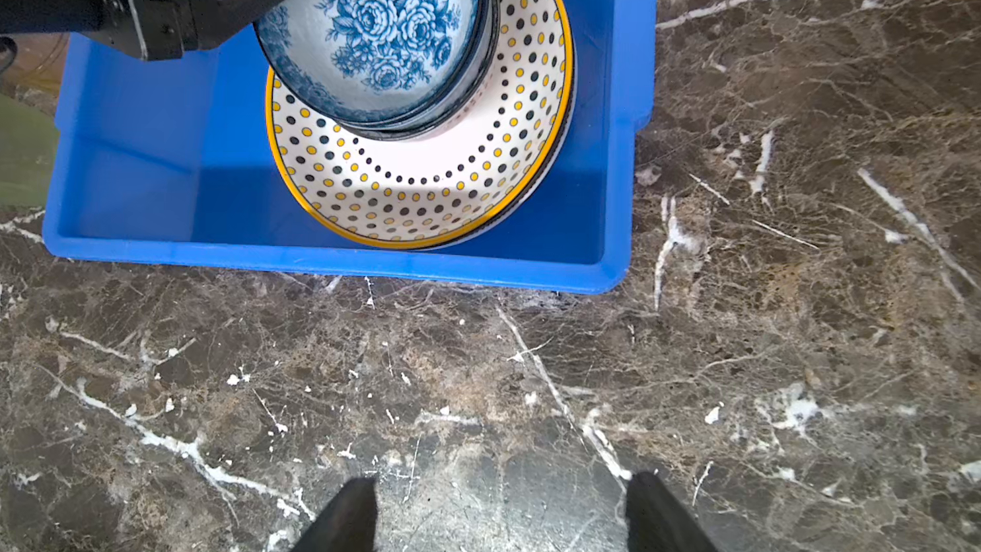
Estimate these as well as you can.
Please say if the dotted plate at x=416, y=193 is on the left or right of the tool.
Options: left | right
left
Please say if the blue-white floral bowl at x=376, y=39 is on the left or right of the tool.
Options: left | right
left
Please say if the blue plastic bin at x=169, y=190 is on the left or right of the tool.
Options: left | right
left
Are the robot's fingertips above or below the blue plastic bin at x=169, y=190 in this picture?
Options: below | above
below
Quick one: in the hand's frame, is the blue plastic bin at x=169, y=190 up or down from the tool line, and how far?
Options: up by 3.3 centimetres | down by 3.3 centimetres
down by 3.3 centimetres
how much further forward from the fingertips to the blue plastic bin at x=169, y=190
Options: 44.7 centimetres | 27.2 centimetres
27.2 centimetres
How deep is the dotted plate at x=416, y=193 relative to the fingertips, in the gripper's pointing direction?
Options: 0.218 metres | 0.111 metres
0.218 metres
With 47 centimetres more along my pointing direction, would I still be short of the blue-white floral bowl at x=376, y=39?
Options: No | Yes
No
